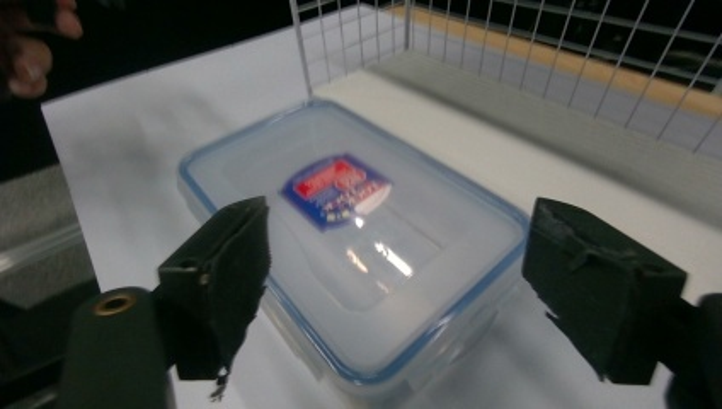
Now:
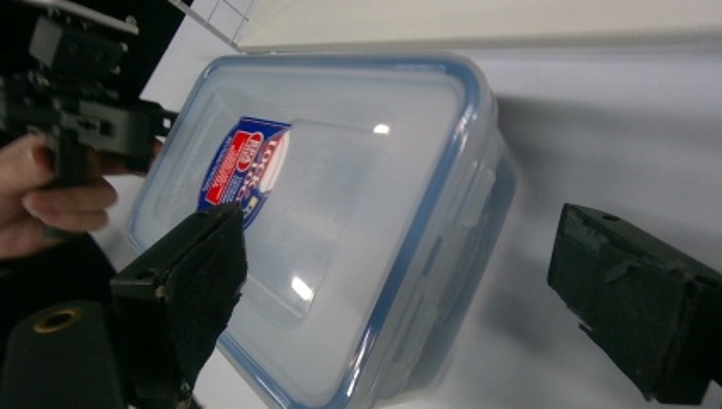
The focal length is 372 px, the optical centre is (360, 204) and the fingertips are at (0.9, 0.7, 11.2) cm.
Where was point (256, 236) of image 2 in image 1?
[341, 238]
